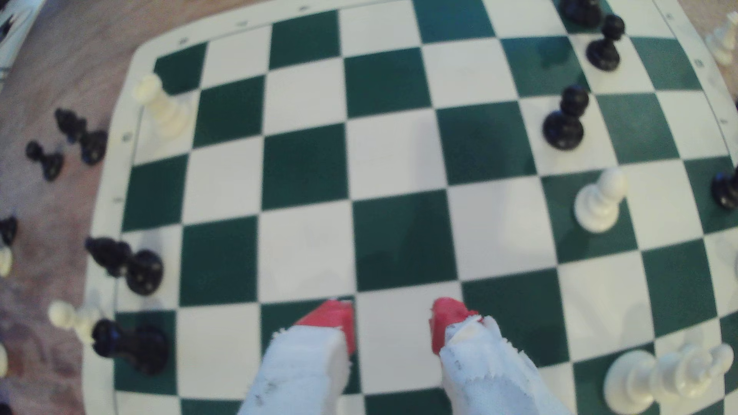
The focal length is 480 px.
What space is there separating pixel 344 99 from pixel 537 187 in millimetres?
91

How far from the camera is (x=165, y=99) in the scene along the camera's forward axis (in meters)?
0.189

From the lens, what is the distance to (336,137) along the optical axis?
0.195 metres

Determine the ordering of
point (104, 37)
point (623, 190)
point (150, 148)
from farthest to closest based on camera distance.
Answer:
point (104, 37) → point (150, 148) → point (623, 190)

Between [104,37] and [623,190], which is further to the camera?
[104,37]

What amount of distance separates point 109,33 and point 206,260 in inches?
8.34

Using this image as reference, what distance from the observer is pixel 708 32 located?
0.201 meters

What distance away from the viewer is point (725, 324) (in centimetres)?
14.4

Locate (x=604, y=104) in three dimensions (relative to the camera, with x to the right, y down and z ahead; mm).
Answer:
(98, -51, 189)

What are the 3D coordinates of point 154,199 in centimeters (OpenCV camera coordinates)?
(-10.7, -0.8, 19.4)

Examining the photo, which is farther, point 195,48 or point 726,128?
point 195,48

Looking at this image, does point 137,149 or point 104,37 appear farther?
point 104,37

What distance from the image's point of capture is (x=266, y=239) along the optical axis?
7.09 inches

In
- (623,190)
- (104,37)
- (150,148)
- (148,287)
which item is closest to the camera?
(623,190)

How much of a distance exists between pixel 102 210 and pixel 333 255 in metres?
0.125

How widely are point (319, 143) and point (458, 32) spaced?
0.087m

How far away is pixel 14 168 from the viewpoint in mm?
224

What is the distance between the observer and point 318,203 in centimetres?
18.4

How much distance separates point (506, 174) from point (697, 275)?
9.6 cm

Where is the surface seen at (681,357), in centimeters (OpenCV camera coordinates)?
(9.6, 4.6, 11.8)

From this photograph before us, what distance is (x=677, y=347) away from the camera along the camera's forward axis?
0.145 m

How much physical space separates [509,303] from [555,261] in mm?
24

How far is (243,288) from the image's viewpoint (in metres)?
0.174
